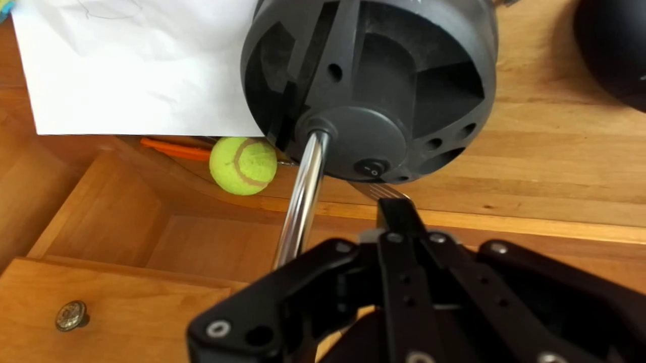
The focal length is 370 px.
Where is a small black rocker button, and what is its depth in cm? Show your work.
Location: (372, 168)
Edge pixels: (355, 164), (385, 171)
Size in the image = sqrt((385 - 355)**2 + (171 - 164)**2) = 31 px
Actual size ~ 1.9 cm
Distance from the camera = focal length * actual size / size in the image = 370 * 1.9 / 31 = 22.7 cm
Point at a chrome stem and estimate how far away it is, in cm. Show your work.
Location: (302, 201)
Edge pixels: (290, 198), (315, 205)
Size in the image = sqrt((315 - 290)**2 + (205 - 198)**2) = 26 px
Actual size ~ 1.3 cm
Distance from the camera = focal length * actual size / size in the image = 370 * 1.3 / 26 = 18.5 cm
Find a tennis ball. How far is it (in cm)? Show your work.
Location: (244, 165)
Edge pixels: (208, 161), (276, 171)
Size in the image = sqrt((276 - 208)**2 + (171 - 161)**2) = 69 px
Actual size ~ 6.3 cm
Distance from the camera = focal length * actual size / size in the image = 370 * 6.3 / 69 = 33.8 cm
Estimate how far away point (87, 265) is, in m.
0.313
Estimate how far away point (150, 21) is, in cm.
27.6
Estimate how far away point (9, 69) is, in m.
0.362
